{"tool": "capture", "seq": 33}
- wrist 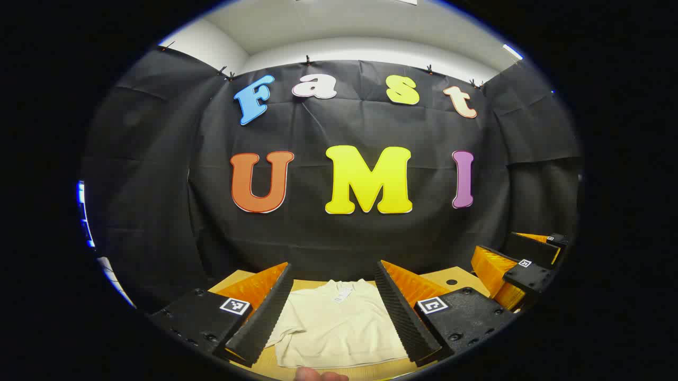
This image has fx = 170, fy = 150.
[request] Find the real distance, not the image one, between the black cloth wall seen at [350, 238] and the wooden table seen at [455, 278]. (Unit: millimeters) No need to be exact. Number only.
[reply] 522
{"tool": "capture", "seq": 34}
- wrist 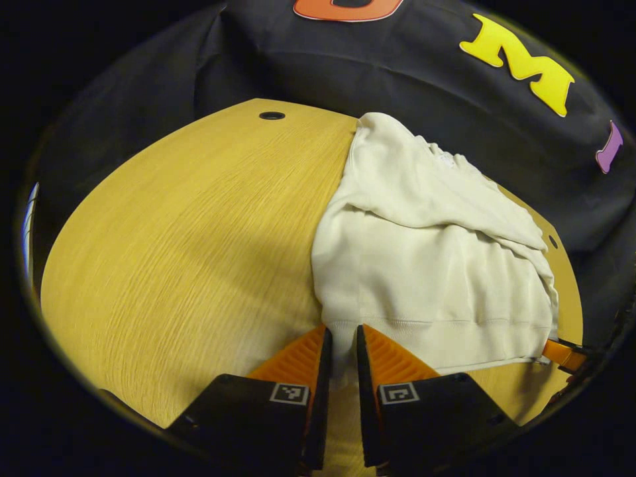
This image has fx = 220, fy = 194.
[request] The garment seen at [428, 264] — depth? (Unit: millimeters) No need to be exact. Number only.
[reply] 174
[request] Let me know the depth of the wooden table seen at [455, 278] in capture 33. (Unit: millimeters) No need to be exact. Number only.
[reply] 511
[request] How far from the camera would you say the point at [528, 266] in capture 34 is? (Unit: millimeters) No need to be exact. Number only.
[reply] 187
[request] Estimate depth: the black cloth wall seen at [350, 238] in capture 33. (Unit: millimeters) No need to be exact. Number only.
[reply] 612
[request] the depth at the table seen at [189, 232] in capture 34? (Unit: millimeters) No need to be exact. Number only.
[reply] 172
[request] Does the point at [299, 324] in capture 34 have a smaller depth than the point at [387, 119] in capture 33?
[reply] yep
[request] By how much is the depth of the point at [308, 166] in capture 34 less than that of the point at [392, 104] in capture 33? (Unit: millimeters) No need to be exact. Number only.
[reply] 394
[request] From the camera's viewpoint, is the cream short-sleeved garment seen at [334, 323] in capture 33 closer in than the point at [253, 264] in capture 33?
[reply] yep
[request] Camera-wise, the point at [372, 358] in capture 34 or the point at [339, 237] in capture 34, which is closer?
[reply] point at [372, 358] in capture 34
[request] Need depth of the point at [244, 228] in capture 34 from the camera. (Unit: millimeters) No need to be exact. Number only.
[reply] 185
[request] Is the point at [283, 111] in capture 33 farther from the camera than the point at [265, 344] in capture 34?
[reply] yep
